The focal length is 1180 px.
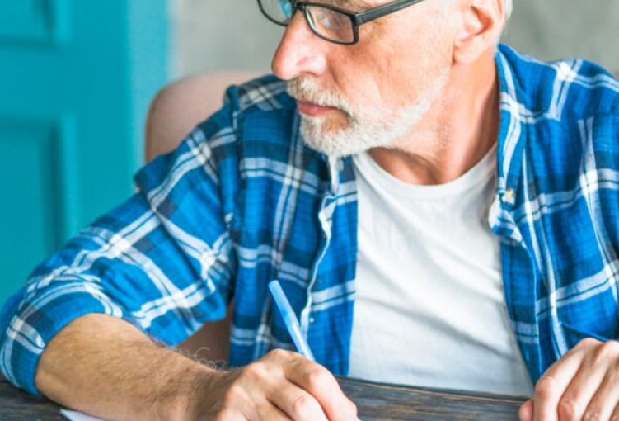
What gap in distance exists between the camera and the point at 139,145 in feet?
9.29

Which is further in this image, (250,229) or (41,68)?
(41,68)

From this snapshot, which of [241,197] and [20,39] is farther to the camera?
[20,39]

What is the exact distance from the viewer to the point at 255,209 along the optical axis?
1657 mm

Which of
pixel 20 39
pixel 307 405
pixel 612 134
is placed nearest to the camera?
pixel 307 405

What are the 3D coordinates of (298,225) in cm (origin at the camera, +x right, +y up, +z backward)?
(-1, -2, -164)

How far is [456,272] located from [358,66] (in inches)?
12.2

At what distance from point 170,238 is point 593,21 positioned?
1195 millimetres

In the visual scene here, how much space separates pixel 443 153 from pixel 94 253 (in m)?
0.49

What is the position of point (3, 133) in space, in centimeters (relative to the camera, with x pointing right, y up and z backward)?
(-75, 19, -286)

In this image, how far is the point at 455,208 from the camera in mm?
1620

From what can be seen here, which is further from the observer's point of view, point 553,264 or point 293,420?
point 553,264

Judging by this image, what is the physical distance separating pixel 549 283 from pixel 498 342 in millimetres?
119

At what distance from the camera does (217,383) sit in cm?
119

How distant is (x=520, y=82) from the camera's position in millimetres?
1644

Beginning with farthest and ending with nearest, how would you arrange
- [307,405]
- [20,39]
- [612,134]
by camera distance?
[20,39]
[612,134]
[307,405]

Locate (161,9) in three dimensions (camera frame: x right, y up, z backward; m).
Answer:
(-0.36, 0.48, -2.82)

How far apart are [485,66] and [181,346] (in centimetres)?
63

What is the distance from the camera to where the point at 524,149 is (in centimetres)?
157

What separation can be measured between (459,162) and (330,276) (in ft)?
0.78

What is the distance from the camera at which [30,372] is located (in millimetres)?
1286

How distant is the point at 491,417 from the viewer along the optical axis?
1202 mm

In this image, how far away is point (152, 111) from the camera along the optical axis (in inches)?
71.7
